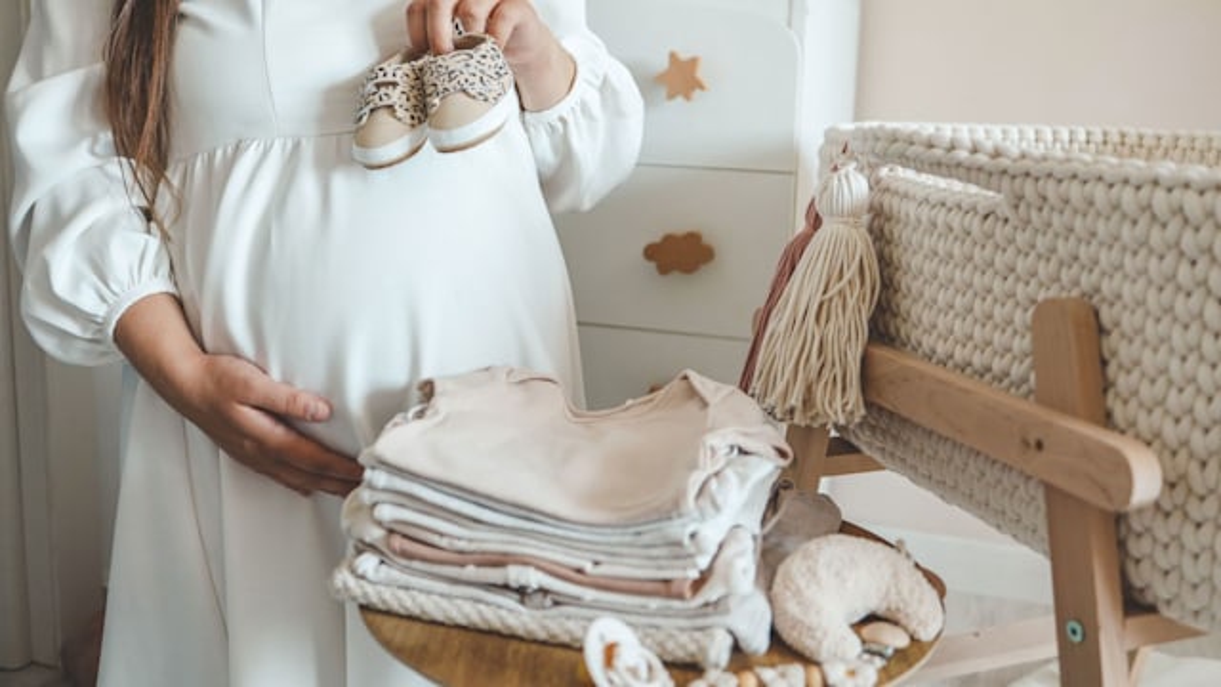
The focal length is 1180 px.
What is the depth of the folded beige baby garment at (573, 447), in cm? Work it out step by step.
Opposite edges: (368, 450), (791, 455)
Physical span ≈ 27.5 cm
Span in pixels = sqrt((791 - 368)^2 + (455 - 450)^2) = 423 px
Distance from the camera = focal length * physical span / span in pixels = 1180 * 27.5 / 423 = 76.7 cm
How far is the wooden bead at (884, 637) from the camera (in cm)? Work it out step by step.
Opposite edges: (857, 630), (911, 638)
Physical span ≈ 3.3 cm
Span in pixels = sqrt((911 - 857)^2 + (638 - 630)^2) = 55 px
Distance from the camera = focal length * physical span / span in pixels = 1180 * 3.3 / 55 = 70.8 cm
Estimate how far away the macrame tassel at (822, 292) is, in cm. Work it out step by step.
Opposite edges: (839, 165), (802, 427)
Physical span ≈ 20.2 cm
Span in pixels = sqrt((839 - 802)^2 + (427 - 165)^2) = 265 px
Distance from the camera = focal length * physical span / span in pixels = 1180 * 20.2 / 265 = 89.9 cm
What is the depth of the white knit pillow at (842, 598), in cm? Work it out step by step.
Opposite edges: (769, 597), (940, 597)
Physical span ≈ 10.3 cm
Span in pixels = 940 - 769 = 171 px
Distance from the camera = focal length * physical span / span in pixels = 1180 * 10.3 / 171 = 71.1 cm
